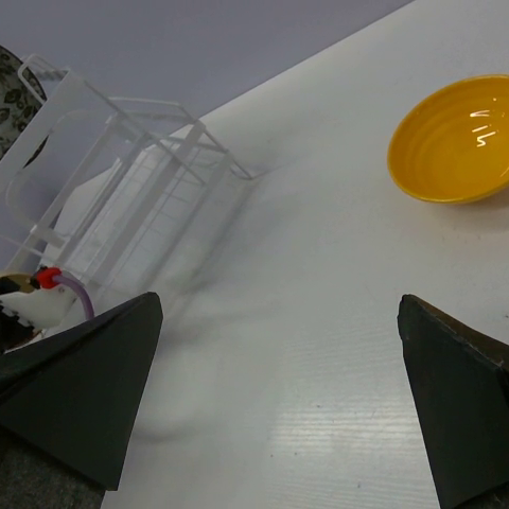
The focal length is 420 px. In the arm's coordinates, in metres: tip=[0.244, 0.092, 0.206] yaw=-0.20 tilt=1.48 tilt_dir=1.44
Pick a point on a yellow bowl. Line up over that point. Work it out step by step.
Yellow bowl: at (475, 135)
Where the gripper would land: (452, 413)
Gap right in the image ~ 0.072 m
Gap up in the image ~ 0.224 m
Image right, in the arm's axes = (cos(yaw), sin(yaw)) = (cos(-0.20), sin(-0.20)) = (0.980, -0.199)
Image up, in the arm's axes = (-sin(yaw), cos(yaw)) = (0.199, 0.980)
Move = gap right * image right + gap up * image up = 0.072 * (0.980, -0.199) + 0.224 * (0.199, 0.980) = (0.115, 0.205) m
Goal = tip + move = (0.244, 0.092) + (0.115, 0.205) = (0.359, 0.297) m
Length of the move = sqrt(0.115**2 + 0.205**2) = 0.235 m
Lined up before the move (within 0.02 m)? 0.235 >= 0.02, so no
